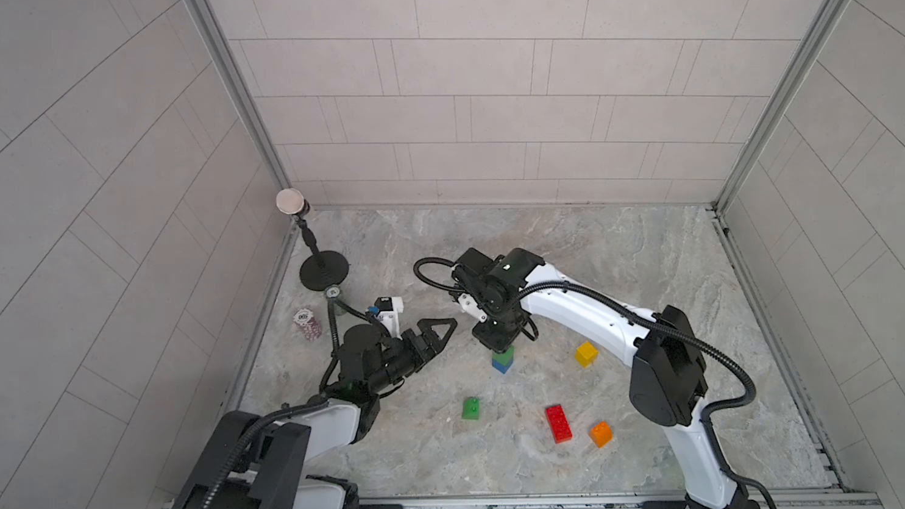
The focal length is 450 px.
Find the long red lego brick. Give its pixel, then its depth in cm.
(556, 416), 83.1 cm
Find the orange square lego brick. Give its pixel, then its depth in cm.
(602, 434), 82.2 cm
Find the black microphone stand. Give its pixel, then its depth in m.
(326, 270), 1.060 m
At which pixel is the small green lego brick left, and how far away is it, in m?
(470, 409), 0.846 m
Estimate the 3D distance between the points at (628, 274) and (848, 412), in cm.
47.6
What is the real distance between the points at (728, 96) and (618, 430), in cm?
75.4
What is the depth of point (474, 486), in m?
0.780
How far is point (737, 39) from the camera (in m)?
0.905
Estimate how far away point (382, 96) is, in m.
1.001
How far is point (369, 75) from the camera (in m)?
0.964
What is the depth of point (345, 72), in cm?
95.6
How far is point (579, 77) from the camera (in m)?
0.968
